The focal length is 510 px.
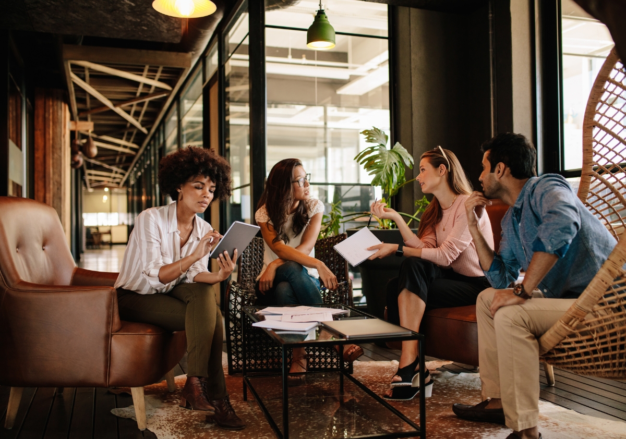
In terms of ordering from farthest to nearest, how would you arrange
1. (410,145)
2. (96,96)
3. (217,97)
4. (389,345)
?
(96,96) → (217,97) → (410,145) → (389,345)

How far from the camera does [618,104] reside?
3064 millimetres

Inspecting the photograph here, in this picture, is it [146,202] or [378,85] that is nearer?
[378,85]

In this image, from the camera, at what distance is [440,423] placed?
2088 millimetres

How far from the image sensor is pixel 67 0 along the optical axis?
3.99 meters

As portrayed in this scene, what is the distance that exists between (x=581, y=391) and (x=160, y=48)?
6049mm

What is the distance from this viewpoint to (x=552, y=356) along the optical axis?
177 cm

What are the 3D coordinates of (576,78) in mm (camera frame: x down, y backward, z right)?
(-906, -3305, 1696)

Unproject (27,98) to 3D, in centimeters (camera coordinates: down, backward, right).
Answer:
(-159, -677, -376)

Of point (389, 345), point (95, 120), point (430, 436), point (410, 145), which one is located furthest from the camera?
point (95, 120)

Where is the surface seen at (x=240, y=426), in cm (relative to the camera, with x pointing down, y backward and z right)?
(82, -204, -29)

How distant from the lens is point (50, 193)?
7402 millimetres

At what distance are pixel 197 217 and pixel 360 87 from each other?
246cm

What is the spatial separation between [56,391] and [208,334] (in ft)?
3.35

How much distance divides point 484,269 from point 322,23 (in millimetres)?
2316

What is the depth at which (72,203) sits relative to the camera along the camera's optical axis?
39.8 ft

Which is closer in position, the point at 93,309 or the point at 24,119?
the point at 93,309

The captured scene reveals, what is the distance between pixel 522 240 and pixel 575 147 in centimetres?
169

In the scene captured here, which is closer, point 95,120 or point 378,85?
point 378,85

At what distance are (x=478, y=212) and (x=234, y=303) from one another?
1.34 metres

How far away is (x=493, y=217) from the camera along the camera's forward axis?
2928 millimetres

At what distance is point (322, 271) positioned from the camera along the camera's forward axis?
8.77ft

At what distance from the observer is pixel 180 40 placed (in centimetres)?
532
